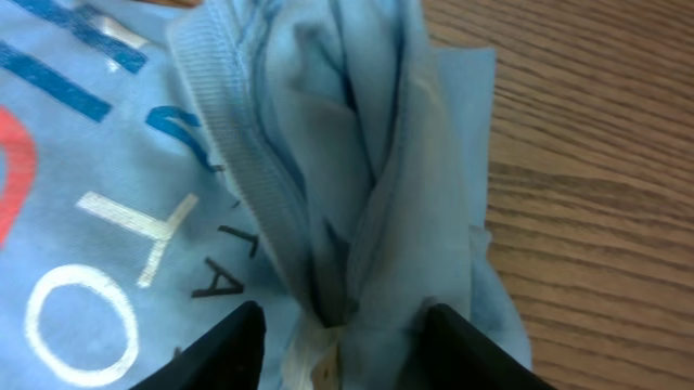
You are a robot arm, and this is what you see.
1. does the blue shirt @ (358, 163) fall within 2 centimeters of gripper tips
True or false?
False
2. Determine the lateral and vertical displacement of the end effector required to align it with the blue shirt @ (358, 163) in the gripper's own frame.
Right: 0.4 centimeters and up: 3.8 centimeters
